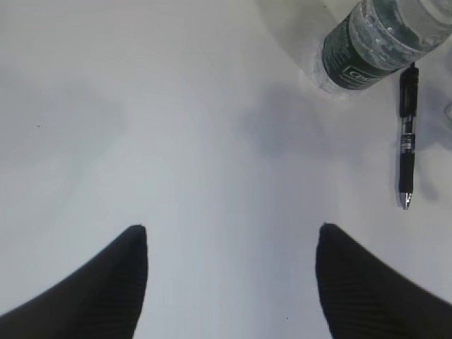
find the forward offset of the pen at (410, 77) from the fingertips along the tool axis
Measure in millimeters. 249 mm from the fingertips.
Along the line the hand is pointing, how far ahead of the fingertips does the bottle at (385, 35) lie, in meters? Approx. 0.147 m.
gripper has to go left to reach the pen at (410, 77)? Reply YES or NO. NO.
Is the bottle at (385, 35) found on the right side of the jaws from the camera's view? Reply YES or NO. YES.
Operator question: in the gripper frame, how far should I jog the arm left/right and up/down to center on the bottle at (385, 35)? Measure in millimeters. It's 103 mm right and 65 mm up in the gripper's frame.
